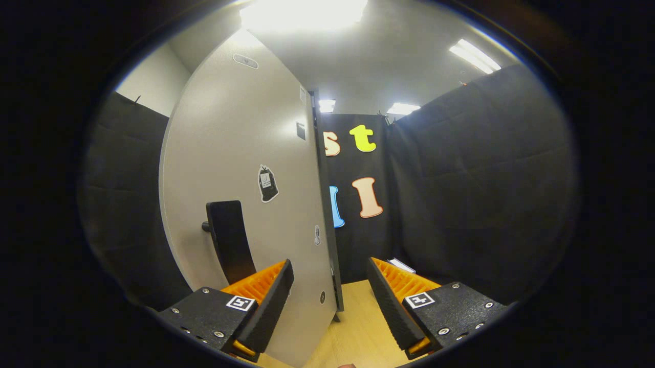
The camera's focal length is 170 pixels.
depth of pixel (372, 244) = 1.11 m.
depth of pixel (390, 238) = 1.13 m.
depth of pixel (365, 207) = 1.19 m.
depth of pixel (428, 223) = 0.96 m.
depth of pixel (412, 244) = 1.03 m.
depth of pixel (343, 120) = 1.43 m.
